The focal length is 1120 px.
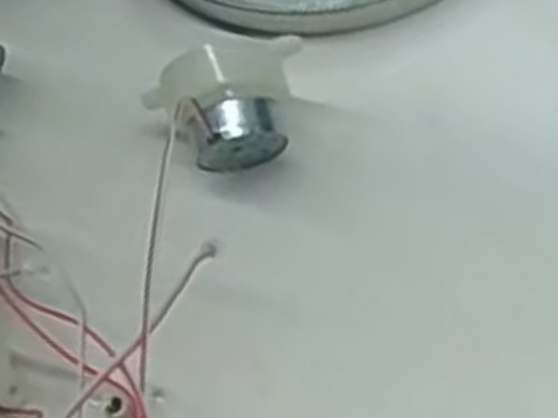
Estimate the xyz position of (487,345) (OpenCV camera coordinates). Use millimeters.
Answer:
(50, 33, 265)

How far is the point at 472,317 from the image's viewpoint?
27.0 cm

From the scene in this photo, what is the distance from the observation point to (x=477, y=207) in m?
0.286

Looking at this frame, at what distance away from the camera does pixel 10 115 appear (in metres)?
0.331

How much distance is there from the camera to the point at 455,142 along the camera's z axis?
297mm

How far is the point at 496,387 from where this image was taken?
0.851ft

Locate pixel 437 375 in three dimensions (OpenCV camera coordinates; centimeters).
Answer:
(3.8, 3.9, 26.3)

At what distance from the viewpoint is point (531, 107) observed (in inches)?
11.79

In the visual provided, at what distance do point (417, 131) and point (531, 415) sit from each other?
8.5cm

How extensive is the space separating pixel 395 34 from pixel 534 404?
115 millimetres

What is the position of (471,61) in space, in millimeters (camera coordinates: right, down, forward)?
(54, -42, 309)

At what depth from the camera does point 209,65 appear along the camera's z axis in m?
0.286

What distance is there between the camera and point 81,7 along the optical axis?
0.347 meters

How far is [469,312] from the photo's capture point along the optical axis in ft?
0.888
